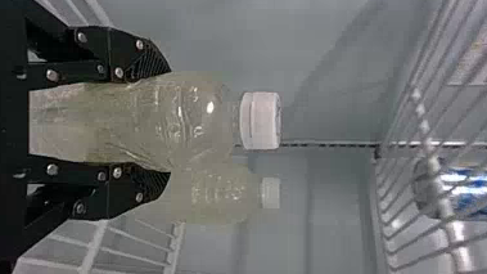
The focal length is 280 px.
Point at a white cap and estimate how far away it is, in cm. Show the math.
Pixel: (261, 103)
Opposite edges: (260, 91), (260, 148)
Size in the image = 148 - 91 = 57 px
True size ≈ 2.9 cm
Depth = focal length · true size / size in the image = 280 · 2.9 / 57 = 14.2 cm
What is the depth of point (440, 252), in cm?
20.4
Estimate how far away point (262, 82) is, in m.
0.315
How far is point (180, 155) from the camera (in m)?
0.133
